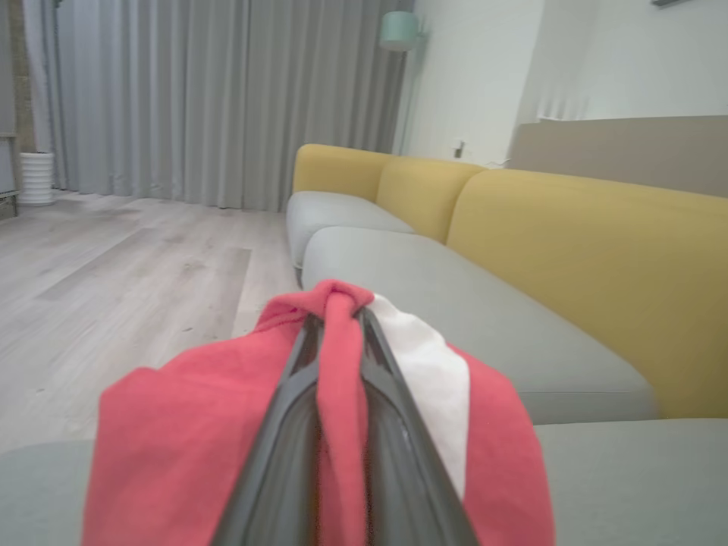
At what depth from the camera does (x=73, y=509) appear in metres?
0.254

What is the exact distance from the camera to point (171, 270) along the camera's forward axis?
1696 mm

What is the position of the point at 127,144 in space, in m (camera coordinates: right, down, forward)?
(-2.053, -1.120, 3.082)

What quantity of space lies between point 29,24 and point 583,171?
3.771 metres

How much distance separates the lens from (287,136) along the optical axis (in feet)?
10.988

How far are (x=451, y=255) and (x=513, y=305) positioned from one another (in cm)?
45.2

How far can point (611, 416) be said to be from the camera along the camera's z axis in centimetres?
63.3

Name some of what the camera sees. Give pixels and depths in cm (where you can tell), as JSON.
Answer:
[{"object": "cloth", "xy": [172, 439]}, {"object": "yellow sofa backrest", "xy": [612, 266], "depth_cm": 86.7}]

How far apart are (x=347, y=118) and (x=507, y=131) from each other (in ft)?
6.342

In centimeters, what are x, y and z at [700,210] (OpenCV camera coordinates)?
(66.0, -12.3, 75.0)

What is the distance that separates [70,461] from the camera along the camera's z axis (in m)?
0.303

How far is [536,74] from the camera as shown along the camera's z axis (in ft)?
5.703

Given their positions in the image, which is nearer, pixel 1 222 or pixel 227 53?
pixel 1 222

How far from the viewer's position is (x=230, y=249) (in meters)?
2.175

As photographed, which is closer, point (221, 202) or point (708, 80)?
point (708, 80)

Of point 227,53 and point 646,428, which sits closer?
point 646,428

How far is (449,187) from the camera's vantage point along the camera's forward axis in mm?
1686

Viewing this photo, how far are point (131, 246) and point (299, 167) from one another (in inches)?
49.96
